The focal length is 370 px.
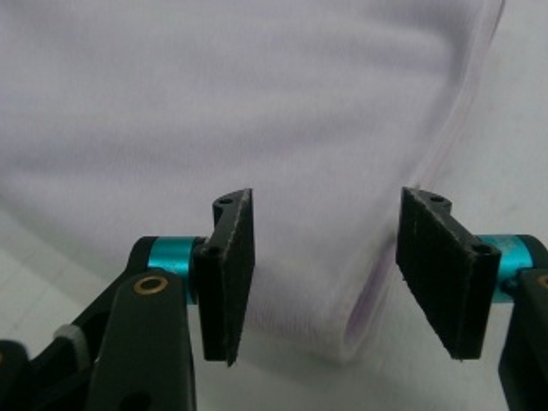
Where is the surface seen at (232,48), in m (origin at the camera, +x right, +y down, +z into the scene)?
(-0.023, -0.086, 0.204)

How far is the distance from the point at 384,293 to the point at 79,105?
18.7 centimetres

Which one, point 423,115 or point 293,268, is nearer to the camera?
point 293,268

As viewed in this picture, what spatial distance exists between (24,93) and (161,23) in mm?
87

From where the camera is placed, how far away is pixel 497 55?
0.174 m

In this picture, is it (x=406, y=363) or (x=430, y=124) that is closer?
(x=406, y=363)

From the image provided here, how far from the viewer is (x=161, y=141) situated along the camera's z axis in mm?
184

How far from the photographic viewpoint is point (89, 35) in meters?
0.224

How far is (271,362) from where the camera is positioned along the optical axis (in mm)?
122

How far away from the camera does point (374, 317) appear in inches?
4.64

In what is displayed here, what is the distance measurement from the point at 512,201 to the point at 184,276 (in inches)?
4.81

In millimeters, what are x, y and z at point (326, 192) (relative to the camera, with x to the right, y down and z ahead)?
(21, -5, 152)

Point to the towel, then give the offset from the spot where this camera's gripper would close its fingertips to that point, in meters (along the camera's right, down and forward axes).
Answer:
[184, 112], offset (-0.059, -0.054, 0.078)

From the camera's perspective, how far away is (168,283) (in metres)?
0.070

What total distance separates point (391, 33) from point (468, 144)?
72 mm

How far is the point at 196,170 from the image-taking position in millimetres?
174

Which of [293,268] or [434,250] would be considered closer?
[434,250]

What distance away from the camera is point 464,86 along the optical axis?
163mm
